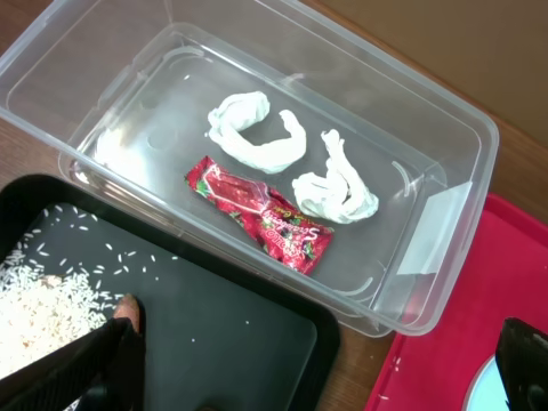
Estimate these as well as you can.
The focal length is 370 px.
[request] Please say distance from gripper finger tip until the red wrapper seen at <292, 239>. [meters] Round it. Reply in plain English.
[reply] About 0.23 m.
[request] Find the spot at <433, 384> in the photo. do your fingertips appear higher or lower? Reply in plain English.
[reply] In the photo, the fingertips appear higher than the spot at <433, 384>.
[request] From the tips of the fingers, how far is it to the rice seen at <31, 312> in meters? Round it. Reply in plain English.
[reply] The rice seen at <31, 312> is 0.29 m away.
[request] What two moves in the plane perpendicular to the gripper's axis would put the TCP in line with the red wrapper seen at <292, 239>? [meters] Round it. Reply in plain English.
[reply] It's 0.02 m left and 0.09 m down in the gripper's frame.
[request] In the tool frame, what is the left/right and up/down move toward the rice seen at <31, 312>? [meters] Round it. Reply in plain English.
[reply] To center the rice seen at <31, 312> on the tool axis, the gripper moves 0.22 m left and 0.12 m down.
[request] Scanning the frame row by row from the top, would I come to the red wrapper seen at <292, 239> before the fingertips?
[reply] Yes.
